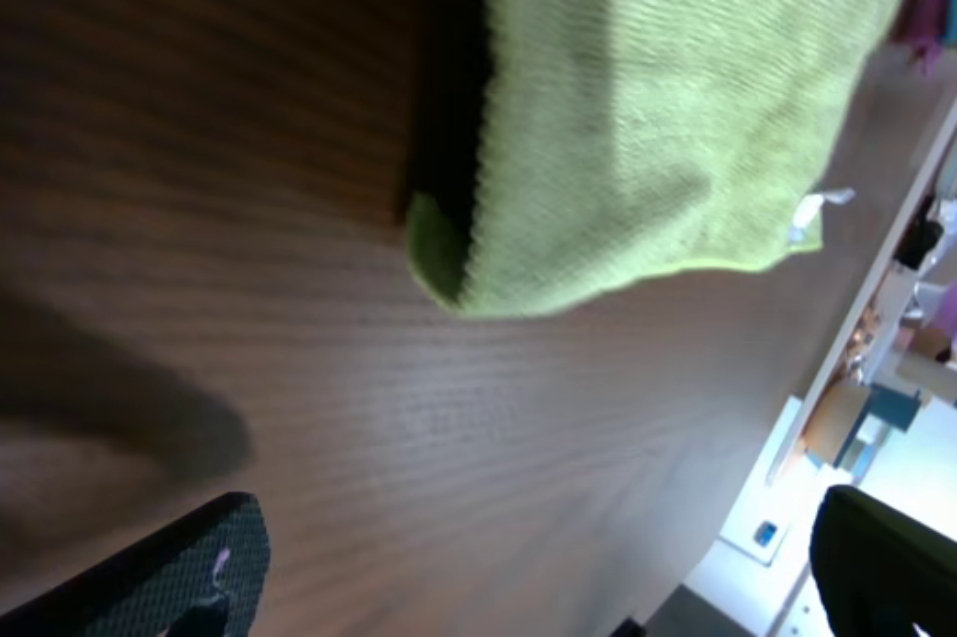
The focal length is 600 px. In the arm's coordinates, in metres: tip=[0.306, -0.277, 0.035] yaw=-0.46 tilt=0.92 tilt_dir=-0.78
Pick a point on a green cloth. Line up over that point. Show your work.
Green cloth: pixel (673, 85)
Going straight down, the gripper lands at: (345, 387)
Offset right in the image ≈ 0.101 m
Offset up in the image ≈ 0.033 m
Image right, in the arm's axes = (cos(yaw), sin(yaw)) = (cos(-0.46), sin(-0.46)) = (0.896, -0.444)
Image up, in the arm's axes = (-sin(yaw), cos(yaw)) = (0.444, 0.896)
Move = offset right · image right + offset up · image up = 0.101 · (0.896, -0.444) + 0.033 · (0.444, 0.896) = (0.105, -0.015) m
Target = tip + move = (0.306, -0.277) + (0.105, -0.015) = (0.411, -0.292) m
Distance to move = √(0.105² + (-0.015)²) = 0.106 m
Lined up before moving (within 0.02 m)? 0.106 ≥ 0.02, so no
